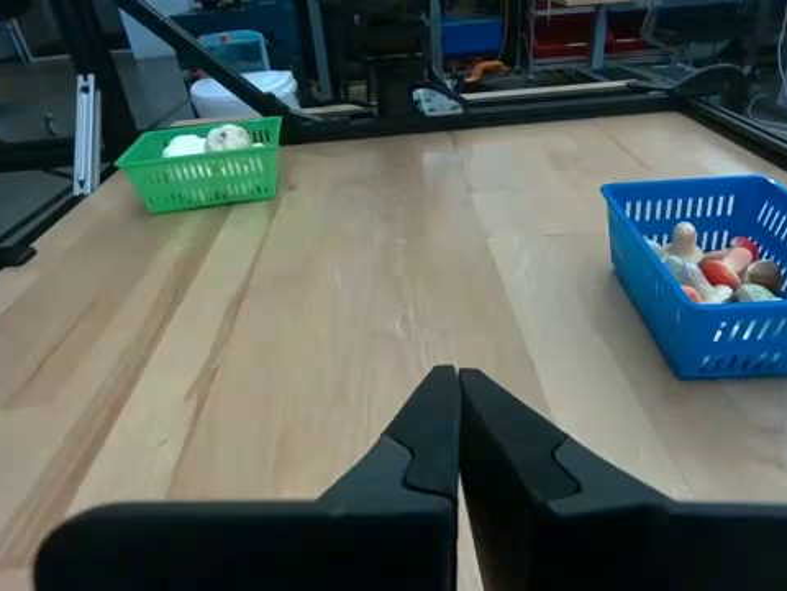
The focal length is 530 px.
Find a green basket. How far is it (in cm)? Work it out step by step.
Location: (207, 179)
Edge pixels: (128, 175), (278, 156)
Span in pixels = √((278 - 128)² + (175 - 156)²) = 151 px
Real span ≈ 14.1 cm
Depth = focal length · real span / span in pixels = 530 · 14.1 / 151 = 49.5 cm
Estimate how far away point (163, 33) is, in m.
0.613
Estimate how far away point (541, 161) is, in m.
0.572
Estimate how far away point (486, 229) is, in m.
0.451
